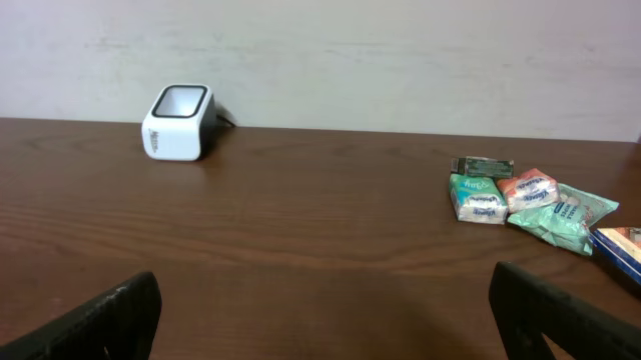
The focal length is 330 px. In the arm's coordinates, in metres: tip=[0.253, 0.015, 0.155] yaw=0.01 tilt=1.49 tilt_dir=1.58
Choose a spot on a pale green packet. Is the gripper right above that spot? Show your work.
Pale green packet: at (559, 221)
Spot straight below the gripper: below the image
Gap right in the image: about 0.261 m
Gap up in the image: about 0.216 m
Image right, in the arm's axes = (cos(yaw), sin(yaw)) = (cos(0.01), sin(0.01)) = (1.000, 0.010)
Image up, in the arm's axes = (-sin(yaw), cos(yaw)) = (-0.010, 1.000)
Move = gap right * image right + gap up * image up = 0.261 * (1.000, 0.010) + 0.216 * (-0.010, 1.000) = (0.259, 0.219) m
Target = tip + move = (0.253, 0.015) + (0.259, 0.219) = (0.512, 0.234) m
Distance to move = sqrt(0.259^2 + 0.219^2) = 0.339 m
Lined up (within 0.02 m)? 0.339 >= 0.02, so no
